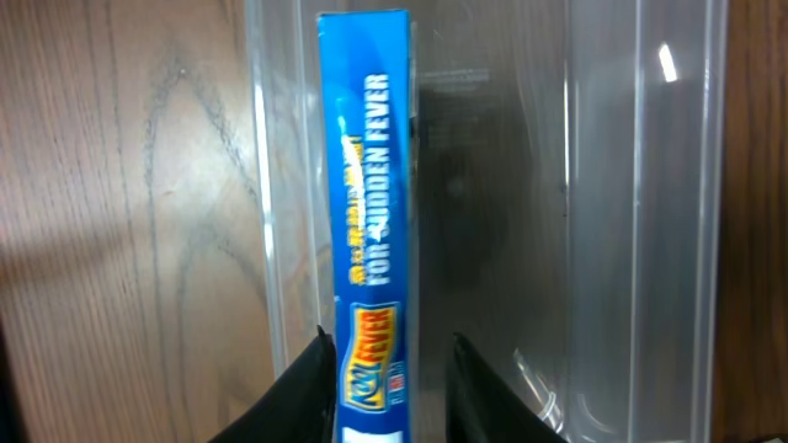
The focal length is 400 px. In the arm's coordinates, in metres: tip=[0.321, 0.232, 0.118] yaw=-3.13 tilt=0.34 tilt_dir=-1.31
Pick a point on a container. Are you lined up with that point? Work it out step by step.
Container: pixel (570, 87)
Going straight down, the gripper lands at: (396, 334)
Error right in the picture ~ 0.080 m
Error up in the picture ~ 0.092 m
Picture right, in the arm's axes = (cos(yaw), sin(yaw)) = (cos(-3.13), sin(-3.13)) = (-1.000, -0.012)
Picture up, in the arm's axes = (-sin(yaw), cos(yaw)) = (0.012, -1.000)
Move = error right * picture right + error up * picture up = 0.080 * (-1.000, -0.012) + 0.092 * (0.012, -1.000) = (-0.079, -0.093) m
Goal = tip + move = (0.321, 0.232) + (-0.079, -0.093) = (0.242, 0.139) m
Length of the move = sqrt((-0.079)**2 + (-0.093)**2) = 0.122 m
Lined up (within 0.02 m)? 0.122 >= 0.02, so no
